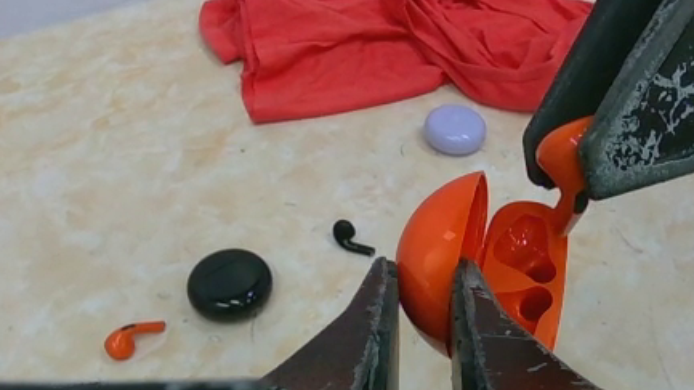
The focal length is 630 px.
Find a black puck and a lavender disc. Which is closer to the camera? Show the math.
Black puck: at (228, 283), depth ≈ 36.4 cm
Lavender disc: at (454, 127), depth ≈ 49.0 cm
Comparison: 36.4 < 49.0
Closer to the camera: black puck
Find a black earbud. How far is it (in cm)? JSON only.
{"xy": [350, 236], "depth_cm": 41.6}
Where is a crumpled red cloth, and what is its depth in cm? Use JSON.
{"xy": [383, 20], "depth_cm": 59.4}
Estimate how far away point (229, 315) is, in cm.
35.7
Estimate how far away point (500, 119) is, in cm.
53.4
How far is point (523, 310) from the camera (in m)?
0.151
